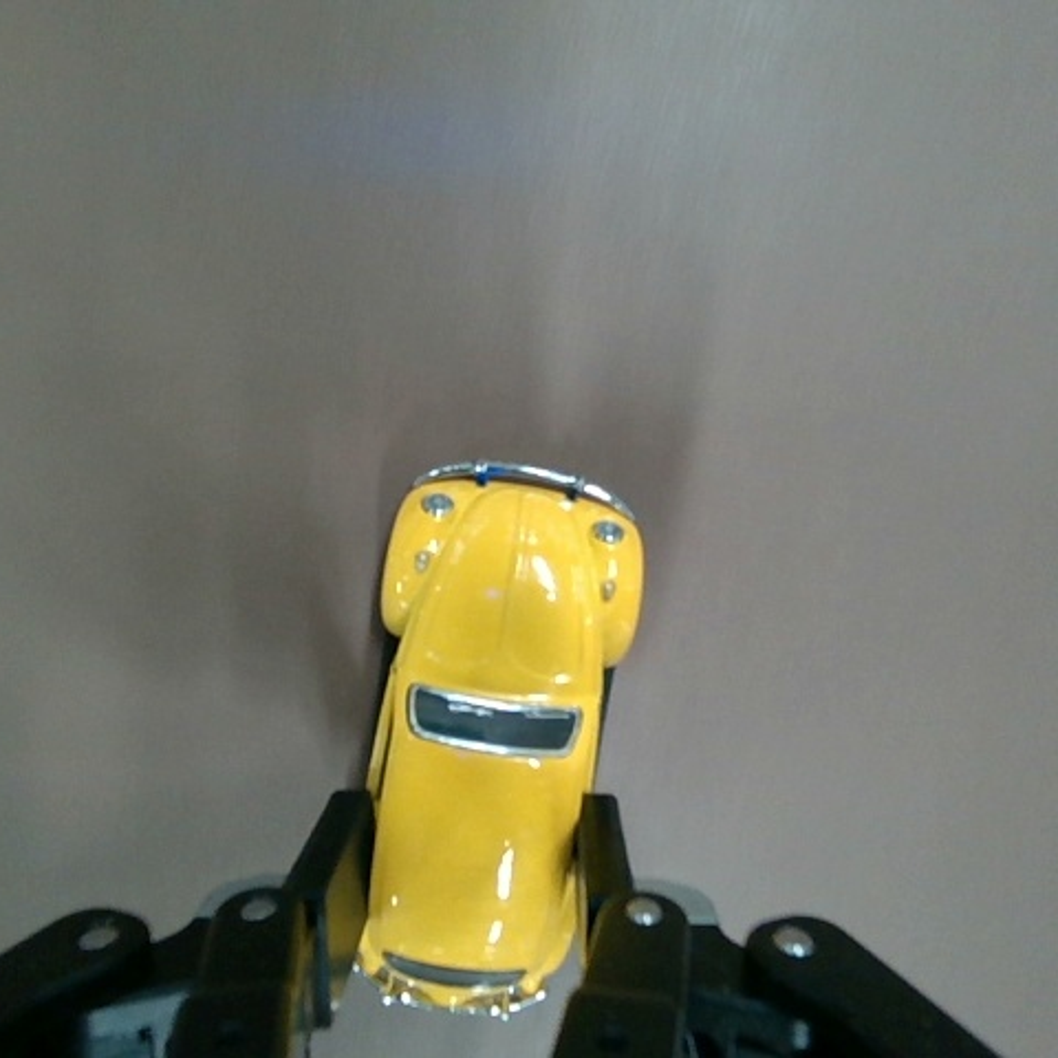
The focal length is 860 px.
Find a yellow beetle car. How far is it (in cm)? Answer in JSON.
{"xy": [497, 737], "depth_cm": 13.9}
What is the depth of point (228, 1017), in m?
0.090
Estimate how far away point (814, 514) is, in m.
0.166
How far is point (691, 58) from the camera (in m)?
0.149
